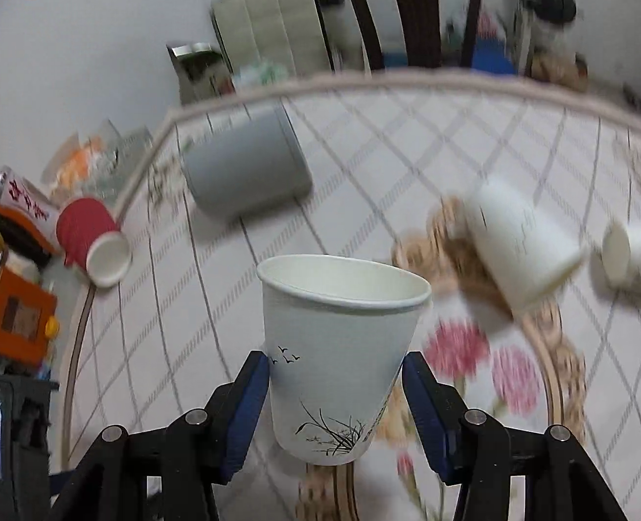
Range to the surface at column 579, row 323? 175 mm.
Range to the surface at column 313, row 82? 401 mm.
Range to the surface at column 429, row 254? 236 mm.
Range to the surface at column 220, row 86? 793 mm.
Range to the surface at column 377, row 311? 93 mm.
